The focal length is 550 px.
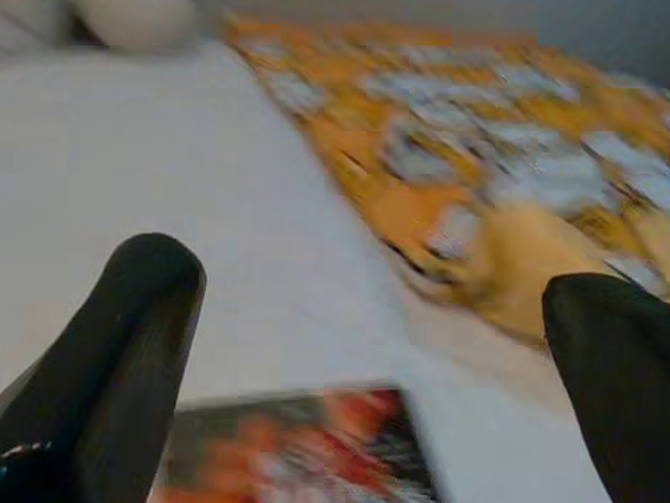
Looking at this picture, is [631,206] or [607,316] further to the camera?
[631,206]

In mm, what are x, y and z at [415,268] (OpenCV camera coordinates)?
(64, 13, 437)

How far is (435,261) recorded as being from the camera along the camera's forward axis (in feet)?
1.397

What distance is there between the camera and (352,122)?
0.707 meters

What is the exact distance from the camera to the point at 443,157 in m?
0.612

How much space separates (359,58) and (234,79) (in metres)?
0.261

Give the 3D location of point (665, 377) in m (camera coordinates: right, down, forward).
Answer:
(0.043, 0.016, 0.071)

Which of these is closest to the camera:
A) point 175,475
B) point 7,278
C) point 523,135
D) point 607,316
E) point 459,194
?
point 607,316

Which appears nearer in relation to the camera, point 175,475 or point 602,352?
point 602,352

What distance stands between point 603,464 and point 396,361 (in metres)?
0.282

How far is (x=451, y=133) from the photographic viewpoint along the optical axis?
27.49 inches

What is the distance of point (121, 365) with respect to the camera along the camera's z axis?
66 millimetres

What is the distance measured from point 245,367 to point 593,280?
285mm

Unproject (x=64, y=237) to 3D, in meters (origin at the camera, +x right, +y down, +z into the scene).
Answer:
(-0.230, -0.012, 0.459)

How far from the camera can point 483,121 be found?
763 mm

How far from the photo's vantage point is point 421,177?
55.9 centimetres

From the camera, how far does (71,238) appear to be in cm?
45.8

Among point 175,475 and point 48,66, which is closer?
point 175,475

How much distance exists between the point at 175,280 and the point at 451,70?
991 mm

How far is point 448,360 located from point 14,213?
399 mm

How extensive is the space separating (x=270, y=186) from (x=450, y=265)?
0.764 ft

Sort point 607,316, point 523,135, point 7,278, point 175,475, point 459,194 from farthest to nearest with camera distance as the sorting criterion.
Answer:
point 523,135 → point 459,194 → point 7,278 → point 175,475 → point 607,316

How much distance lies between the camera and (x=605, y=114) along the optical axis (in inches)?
33.11
